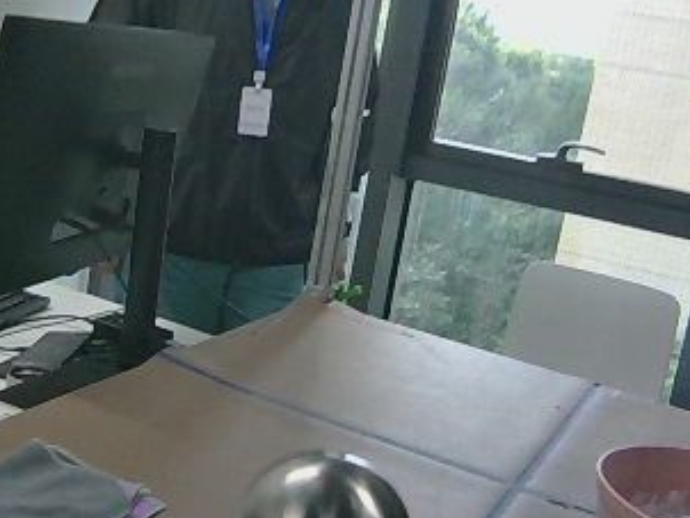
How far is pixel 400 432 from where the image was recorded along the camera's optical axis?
0.964 metres

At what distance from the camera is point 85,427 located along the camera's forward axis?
2.695 feet

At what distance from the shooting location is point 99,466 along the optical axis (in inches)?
29.78

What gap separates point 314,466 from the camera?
0.439ft

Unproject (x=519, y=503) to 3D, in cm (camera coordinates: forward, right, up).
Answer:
(85.1, 13.4, -18.9)

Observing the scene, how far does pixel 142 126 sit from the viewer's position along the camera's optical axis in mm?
1152

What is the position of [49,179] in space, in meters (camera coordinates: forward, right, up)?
(1.040, -0.296, 0.080)

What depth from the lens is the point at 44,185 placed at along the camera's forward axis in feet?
3.398

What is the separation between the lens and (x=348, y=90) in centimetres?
133.0

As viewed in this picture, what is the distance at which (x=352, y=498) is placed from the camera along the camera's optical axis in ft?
0.425

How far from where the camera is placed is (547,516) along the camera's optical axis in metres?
0.809

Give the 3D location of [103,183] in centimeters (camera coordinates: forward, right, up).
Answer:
(112.0, -25.8, 8.1)

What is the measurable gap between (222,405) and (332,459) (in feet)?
2.520

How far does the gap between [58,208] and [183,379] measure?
0.262 metres
